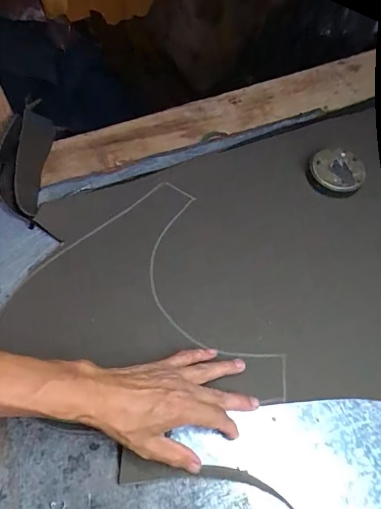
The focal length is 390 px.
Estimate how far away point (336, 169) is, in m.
0.547
